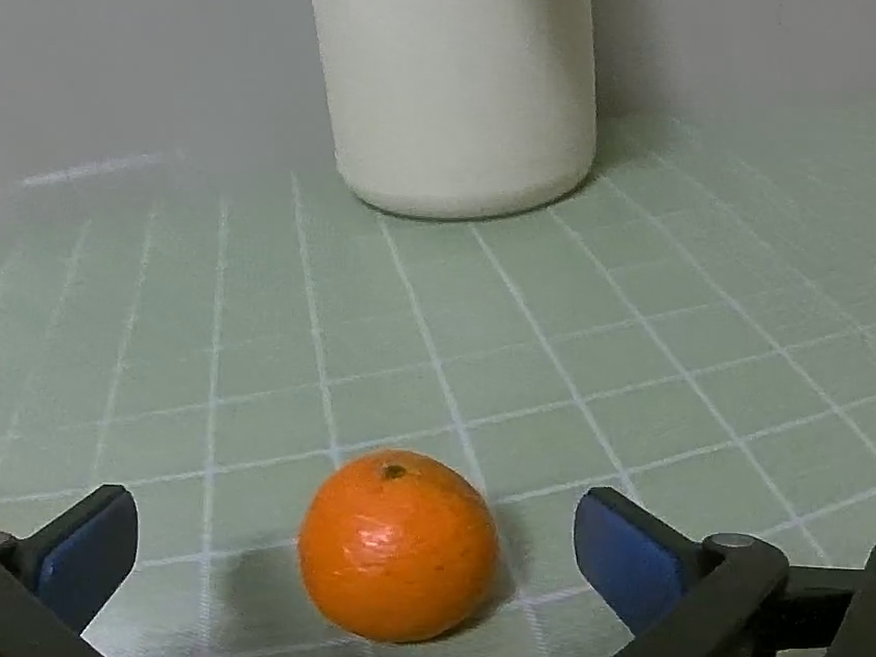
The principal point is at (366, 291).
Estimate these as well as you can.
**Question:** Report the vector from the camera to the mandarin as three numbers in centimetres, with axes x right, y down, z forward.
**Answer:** (0.8, 4.7, 15.0)

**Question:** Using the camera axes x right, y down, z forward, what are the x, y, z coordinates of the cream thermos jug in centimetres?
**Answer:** (3.8, -12.2, 29.4)

